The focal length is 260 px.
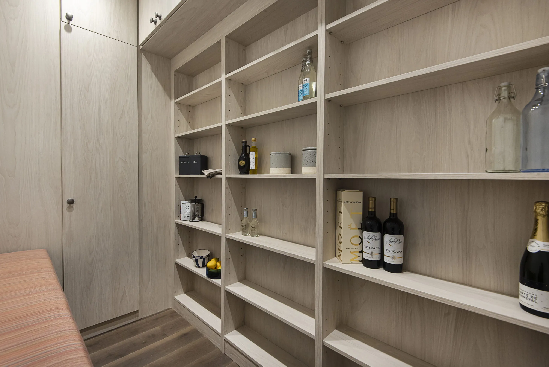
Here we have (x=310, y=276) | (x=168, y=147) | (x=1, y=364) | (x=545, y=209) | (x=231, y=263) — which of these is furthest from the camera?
(x=168, y=147)

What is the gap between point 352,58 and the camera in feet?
4.37

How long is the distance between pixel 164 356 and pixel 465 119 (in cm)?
224

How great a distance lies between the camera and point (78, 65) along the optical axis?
191cm

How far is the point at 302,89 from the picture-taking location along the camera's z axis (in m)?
1.41

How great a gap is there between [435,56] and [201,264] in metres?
2.12

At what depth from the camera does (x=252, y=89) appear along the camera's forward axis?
188cm

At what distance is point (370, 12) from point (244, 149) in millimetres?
1053

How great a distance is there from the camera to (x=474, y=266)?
0.99 m

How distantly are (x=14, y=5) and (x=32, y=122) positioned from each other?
0.75 metres

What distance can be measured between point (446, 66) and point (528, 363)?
1065 millimetres

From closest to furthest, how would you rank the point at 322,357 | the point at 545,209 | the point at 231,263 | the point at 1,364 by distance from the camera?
the point at 1,364, the point at 545,209, the point at 322,357, the point at 231,263

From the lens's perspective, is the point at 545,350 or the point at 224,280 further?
the point at 224,280

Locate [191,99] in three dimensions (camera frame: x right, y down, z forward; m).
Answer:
(-0.75, -0.76, 2.30)

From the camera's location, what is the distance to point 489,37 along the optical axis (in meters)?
0.95

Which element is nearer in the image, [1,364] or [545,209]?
[1,364]

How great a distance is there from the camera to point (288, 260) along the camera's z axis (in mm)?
1662

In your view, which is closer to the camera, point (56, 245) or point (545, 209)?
point (545, 209)

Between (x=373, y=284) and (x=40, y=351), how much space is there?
1261mm

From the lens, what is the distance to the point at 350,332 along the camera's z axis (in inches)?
51.7

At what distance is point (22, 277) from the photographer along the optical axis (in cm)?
121

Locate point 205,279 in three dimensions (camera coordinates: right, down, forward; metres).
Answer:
(-0.62, 0.86, 2.30)

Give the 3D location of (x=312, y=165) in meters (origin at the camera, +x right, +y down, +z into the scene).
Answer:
(0.20, -0.10, 1.37)
